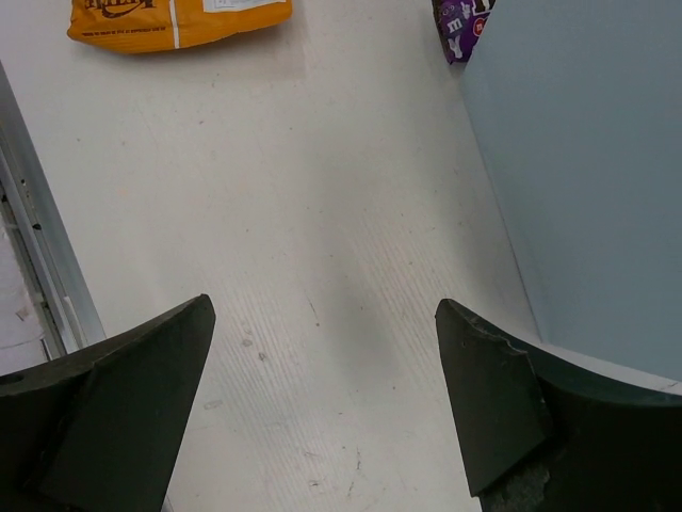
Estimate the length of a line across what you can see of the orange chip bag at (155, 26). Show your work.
Actual size ≈ 15.2 cm
Opposite edges: (70, 26), (269, 26)
Apparent size = 269 − 70 = 199 px
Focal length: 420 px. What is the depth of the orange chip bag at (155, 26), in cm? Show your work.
Depth = focal length × actual size / apparent size = 420 × 15.2 / 199 = 32.1 cm
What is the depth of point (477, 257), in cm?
31.3
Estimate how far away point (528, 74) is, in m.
0.225
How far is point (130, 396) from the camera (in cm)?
9.3
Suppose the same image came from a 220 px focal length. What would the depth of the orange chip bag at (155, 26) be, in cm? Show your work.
Depth = focal length × actual size / apparent size = 220 × 15.2 / 199 = 16.8 cm
